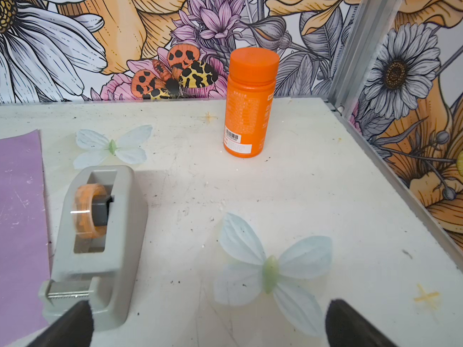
Q: If this photo were flipped top-to-bottom, which side of the grey tape dispenser would the orange bottle @ <249, 103> be on: left or right?
Options: left | right
A: right
Q: A pointer held at the orange bottle @ <249, 103> should indicate the grey tape dispenser. Which way in the image does it aim horizontally, right or left?
Options: left | right
A: left
